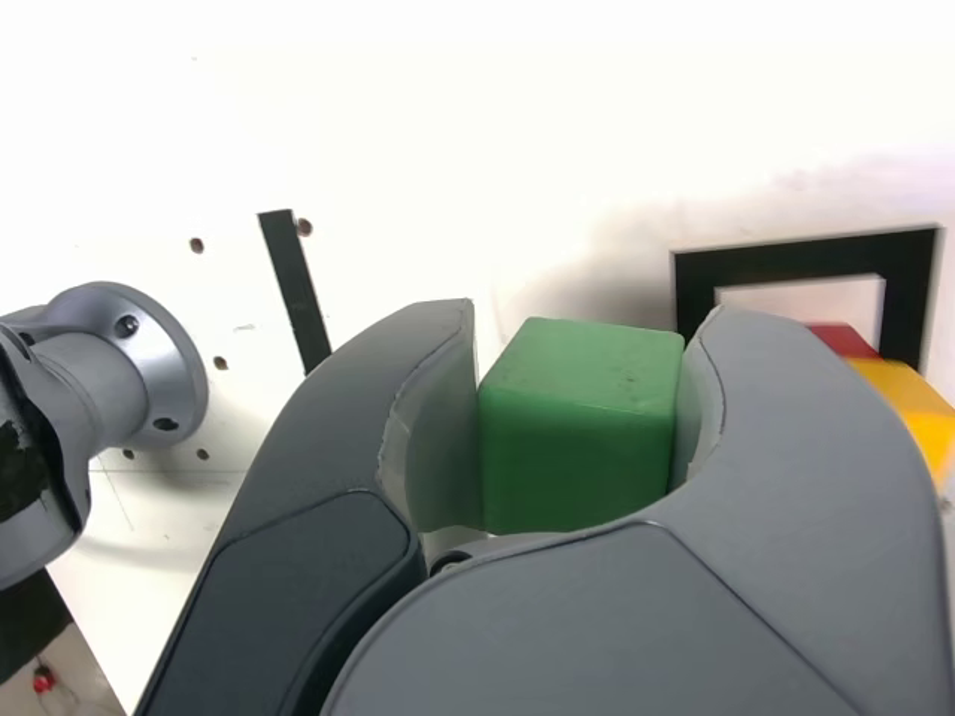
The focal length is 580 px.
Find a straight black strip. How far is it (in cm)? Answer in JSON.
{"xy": [276, 224], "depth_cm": 28.5}
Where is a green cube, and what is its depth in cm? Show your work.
Location: (588, 436)
Edge pixels: (481, 421), (670, 441)
Span in pixels = √((670 − 481)² + (441 − 421)²) = 190 px
Real span ≈ 3.5 cm
Depth = focal length × real span ÷ span in pixels = 580 × 3.5 ÷ 190 = 10.7 cm
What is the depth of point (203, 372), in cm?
33.1
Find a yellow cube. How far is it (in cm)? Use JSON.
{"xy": [919, 406], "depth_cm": 17.6}
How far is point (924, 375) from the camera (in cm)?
24.2
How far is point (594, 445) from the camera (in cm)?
10.7
